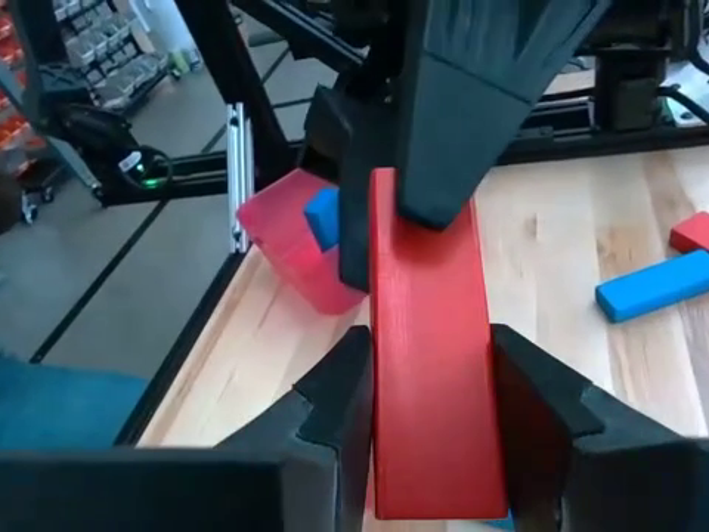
- the surface at x=42, y=263 distance from lens: 239.3 cm
- the surface at x=278, y=411 distance from lens: 6.8 cm
- the surface at x=344, y=402 distance from lens: 7.1 cm
- the surface at x=40, y=254 distance from lens: 246.5 cm
- the surface at x=211, y=201 distance from lens: 234.5 cm
- the surface at x=513, y=237 distance from lens: 39.0 cm
- the surface at x=647, y=352 observed depth: 28.3 cm
